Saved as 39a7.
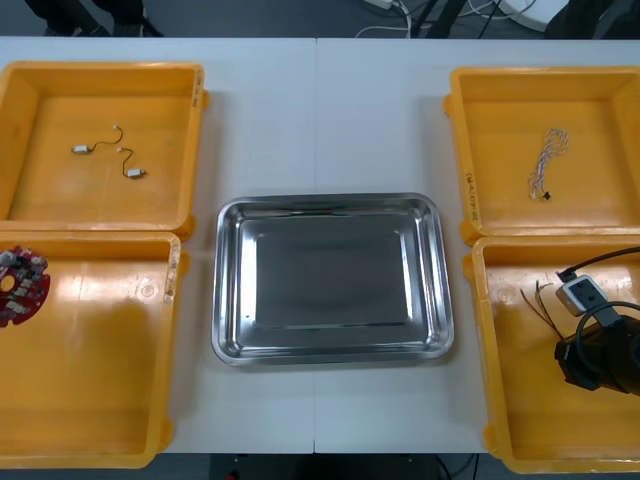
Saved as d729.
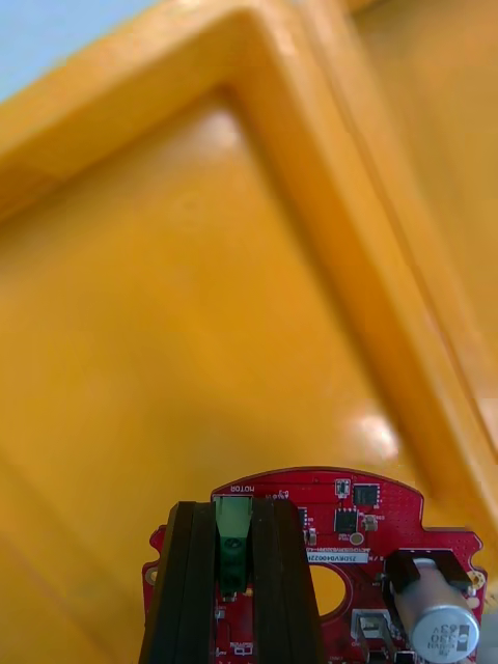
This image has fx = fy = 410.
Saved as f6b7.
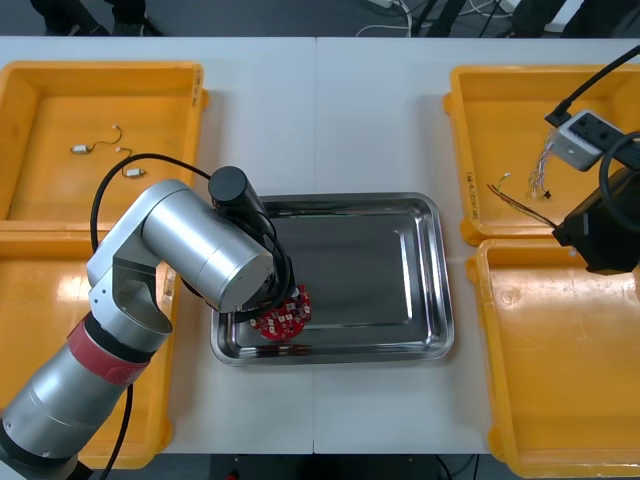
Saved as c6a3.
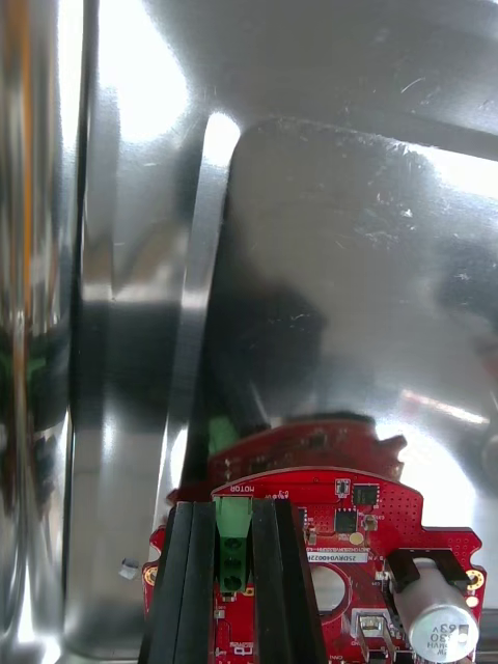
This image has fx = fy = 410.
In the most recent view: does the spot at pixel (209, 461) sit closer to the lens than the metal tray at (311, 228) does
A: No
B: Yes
A
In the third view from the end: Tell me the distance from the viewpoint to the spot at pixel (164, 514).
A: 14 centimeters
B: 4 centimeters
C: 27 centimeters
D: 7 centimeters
C
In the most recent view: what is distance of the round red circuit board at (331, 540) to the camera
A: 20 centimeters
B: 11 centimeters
B
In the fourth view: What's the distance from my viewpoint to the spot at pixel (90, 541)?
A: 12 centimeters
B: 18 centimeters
A
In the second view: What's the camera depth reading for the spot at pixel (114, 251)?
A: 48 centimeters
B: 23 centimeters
B
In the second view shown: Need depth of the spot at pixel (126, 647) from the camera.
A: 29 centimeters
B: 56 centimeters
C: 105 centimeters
A
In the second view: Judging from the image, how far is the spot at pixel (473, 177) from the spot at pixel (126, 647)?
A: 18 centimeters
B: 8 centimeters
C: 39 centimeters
C
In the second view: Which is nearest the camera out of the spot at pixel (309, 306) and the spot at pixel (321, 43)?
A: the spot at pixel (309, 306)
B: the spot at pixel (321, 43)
B
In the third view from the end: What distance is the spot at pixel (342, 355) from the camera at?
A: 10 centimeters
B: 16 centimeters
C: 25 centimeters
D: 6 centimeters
C
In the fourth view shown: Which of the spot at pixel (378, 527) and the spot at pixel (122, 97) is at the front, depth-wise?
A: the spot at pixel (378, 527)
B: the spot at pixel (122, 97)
B
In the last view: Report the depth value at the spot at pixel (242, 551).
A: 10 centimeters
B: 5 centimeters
A
